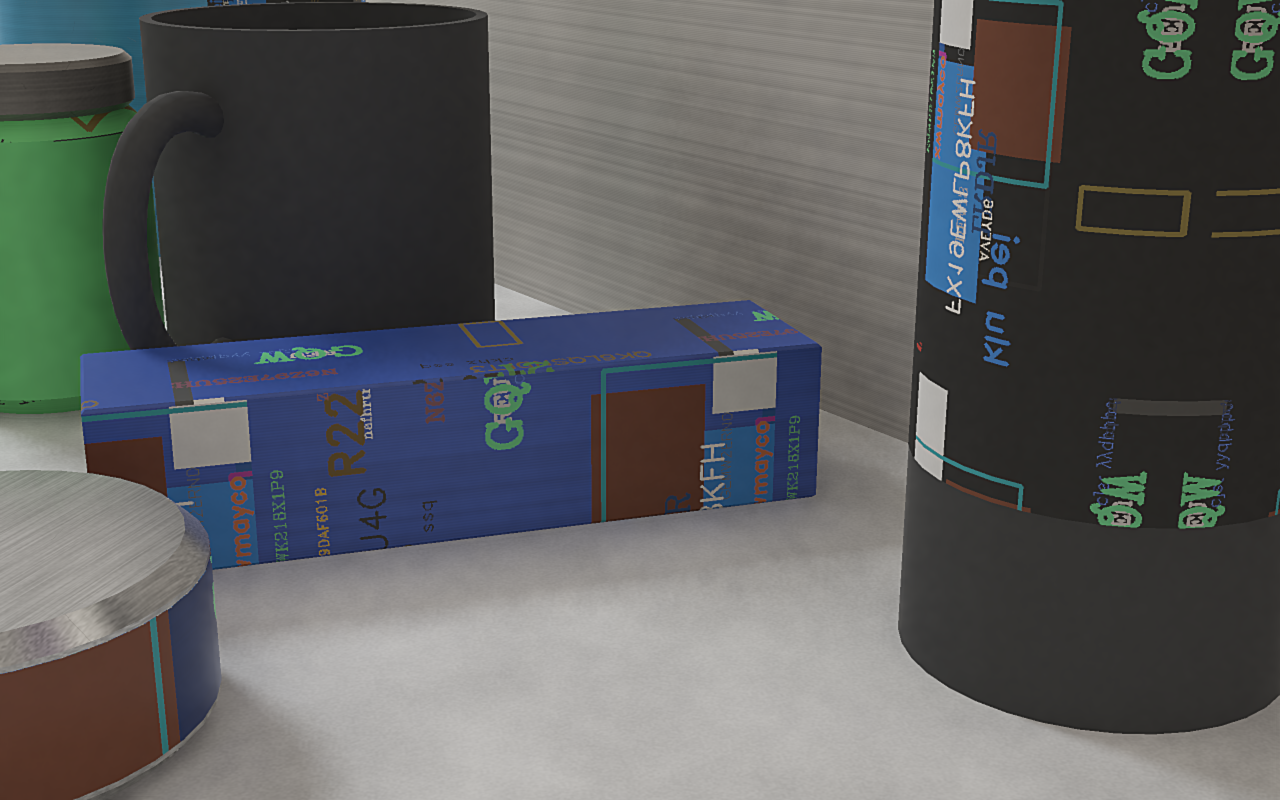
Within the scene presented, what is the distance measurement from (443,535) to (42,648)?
0.426 ft

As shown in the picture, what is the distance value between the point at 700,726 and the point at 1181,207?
0.402 ft

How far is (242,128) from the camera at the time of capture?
39.9 cm

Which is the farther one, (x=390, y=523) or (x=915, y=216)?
(x=915, y=216)

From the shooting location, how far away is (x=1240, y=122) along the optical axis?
25.8 centimetres

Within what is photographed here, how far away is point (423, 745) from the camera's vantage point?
0.287 m

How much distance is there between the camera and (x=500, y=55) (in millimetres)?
576

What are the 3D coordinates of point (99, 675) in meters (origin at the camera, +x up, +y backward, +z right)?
(-0.044, -0.259, -0.086)

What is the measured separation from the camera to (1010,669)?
296 mm

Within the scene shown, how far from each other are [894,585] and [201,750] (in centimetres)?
15.0

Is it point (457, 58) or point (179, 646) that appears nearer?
point (179, 646)

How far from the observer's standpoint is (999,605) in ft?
0.966

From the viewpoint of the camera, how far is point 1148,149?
0.260 meters

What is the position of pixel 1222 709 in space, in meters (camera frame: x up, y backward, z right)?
(-0.056, -0.293, 0.105)

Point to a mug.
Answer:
(305, 173)

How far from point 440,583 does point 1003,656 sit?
12.3 cm

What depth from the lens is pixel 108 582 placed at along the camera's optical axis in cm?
26.8

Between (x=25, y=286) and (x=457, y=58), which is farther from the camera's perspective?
(x=25, y=286)
